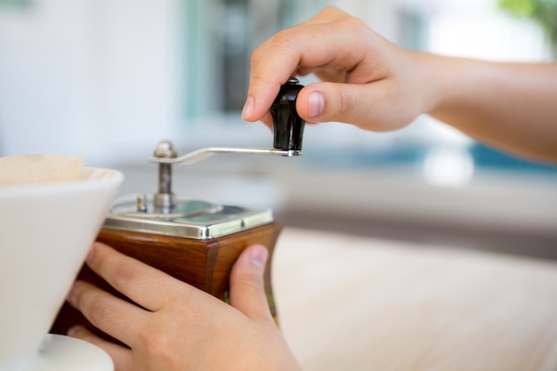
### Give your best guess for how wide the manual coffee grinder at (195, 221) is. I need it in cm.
Roughly 10.9 centimetres

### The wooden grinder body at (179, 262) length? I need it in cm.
Roughly 12.0 centimetres

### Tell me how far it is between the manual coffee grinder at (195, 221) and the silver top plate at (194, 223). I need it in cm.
Roughly 0.5 centimetres

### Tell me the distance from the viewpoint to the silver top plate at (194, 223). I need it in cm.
Roughly 49.1 centimetres

